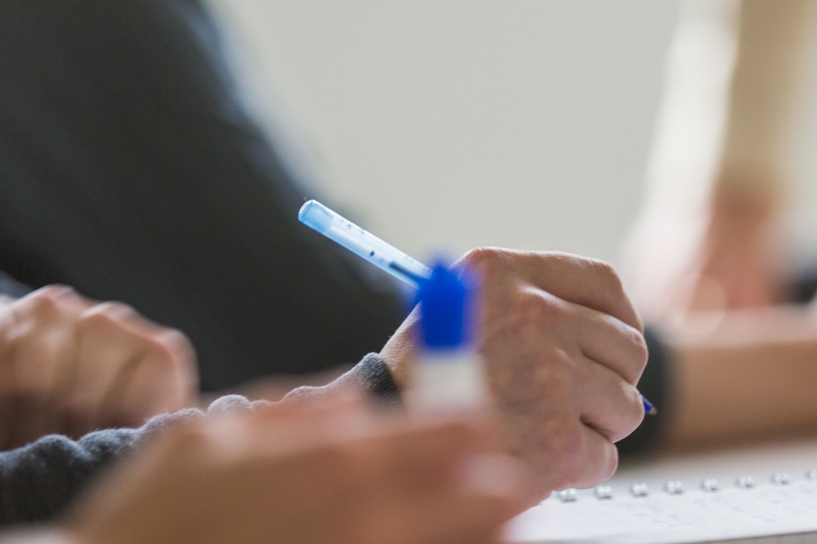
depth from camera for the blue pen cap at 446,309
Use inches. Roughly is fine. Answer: 19in
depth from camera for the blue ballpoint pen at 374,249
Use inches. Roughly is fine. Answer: 21in
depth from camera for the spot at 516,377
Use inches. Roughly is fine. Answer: 22in
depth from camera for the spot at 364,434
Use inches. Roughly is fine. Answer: 17in
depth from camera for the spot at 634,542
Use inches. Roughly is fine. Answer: 23in
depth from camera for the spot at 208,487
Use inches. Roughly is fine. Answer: 16in
